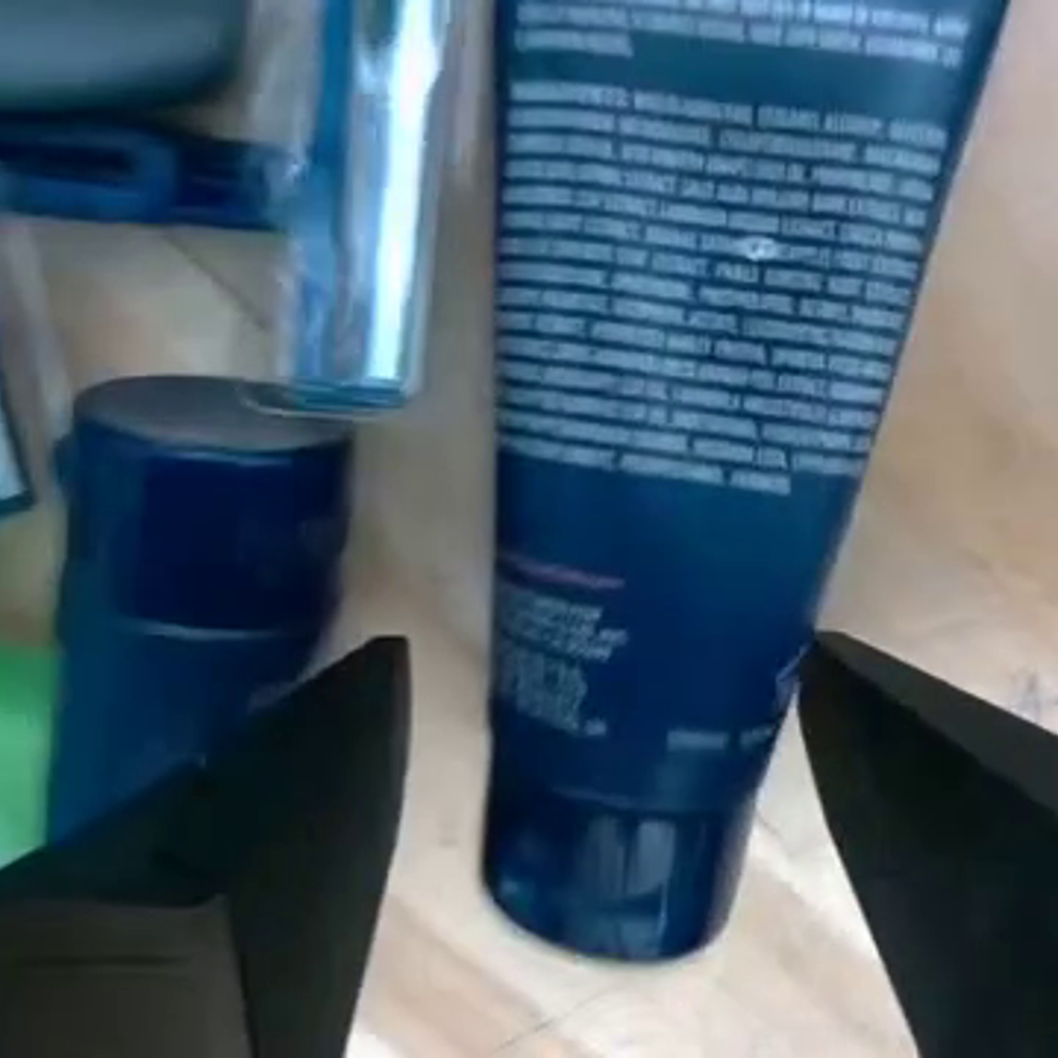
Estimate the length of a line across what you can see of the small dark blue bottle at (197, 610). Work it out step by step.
Actual size ≈ 2.7 cm
Edges: (56, 607), (329, 614)
Apparent size = √((329 - 56)² + (614 - 607)²) = 273 px
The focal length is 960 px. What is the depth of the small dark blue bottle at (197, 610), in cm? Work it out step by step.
Distance from the camera = focal length × actual size / apparent size = 960 × 2.7 / 273 = 9.5 cm
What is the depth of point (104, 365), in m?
0.11
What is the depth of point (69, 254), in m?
0.11
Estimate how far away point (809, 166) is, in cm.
7.7
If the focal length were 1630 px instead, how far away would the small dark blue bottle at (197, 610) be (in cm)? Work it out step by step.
Distance from the camera = focal length × actual size / apparent size = 1630 × 2.7 / 273 = 16.1 cm
